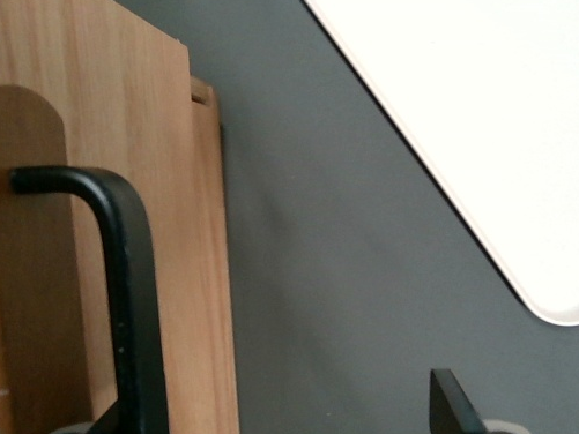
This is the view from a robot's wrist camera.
Which is the more faraway one, point (x=559, y=64) or the long black bar handle at (x=133, y=317)?
Answer: point (x=559, y=64)
How far would I have to move to get from point (x=329, y=177) to point (x=213, y=49) in a straight line, in inches? Digits only.
Answer: 6.1
How far does point (x=56, y=315) lie from the point of view of this shot, in inches? Digits only.
Answer: 5.6
